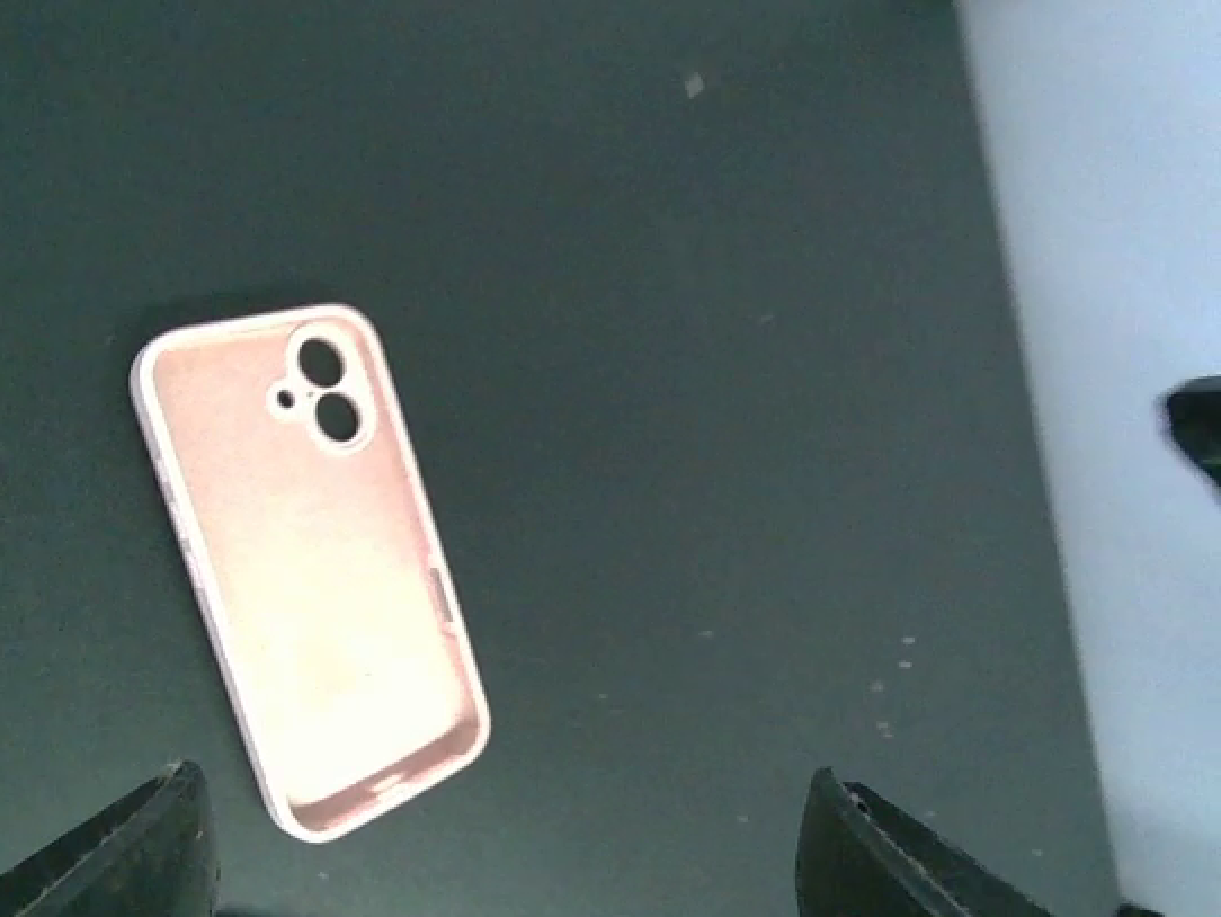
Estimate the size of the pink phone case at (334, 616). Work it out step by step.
True span ~ 15.3 cm
Endpoints: (239, 318), (396, 807)
Apparent span = sqrt((396 - 239)**2 + (807 - 318)**2) = 514 px
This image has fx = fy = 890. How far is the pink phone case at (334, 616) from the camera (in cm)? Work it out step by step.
Distance = focal length * true span / apparent span = 890 * 15.3 / 514 = 26.5 cm
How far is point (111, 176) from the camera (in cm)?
24.2
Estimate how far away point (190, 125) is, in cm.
25.7
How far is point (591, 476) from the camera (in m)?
0.343
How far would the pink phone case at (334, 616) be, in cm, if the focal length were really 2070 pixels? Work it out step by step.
Distance = focal length * true span / apparent span = 2070 * 15.3 / 514 = 61.6 cm
